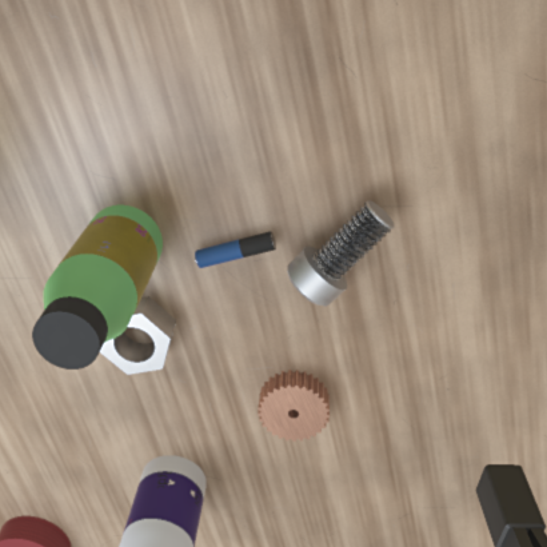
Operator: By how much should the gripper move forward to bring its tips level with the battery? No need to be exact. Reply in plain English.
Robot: 22 centimetres more.
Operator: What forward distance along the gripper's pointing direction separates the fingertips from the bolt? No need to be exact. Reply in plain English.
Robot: 20 centimetres forward.
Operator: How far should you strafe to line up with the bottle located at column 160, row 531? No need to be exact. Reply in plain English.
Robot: Roughly 4 centimetres left for the bottle located at column 160, row 531.
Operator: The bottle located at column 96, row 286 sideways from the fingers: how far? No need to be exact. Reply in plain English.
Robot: That's 6 centimetres left.
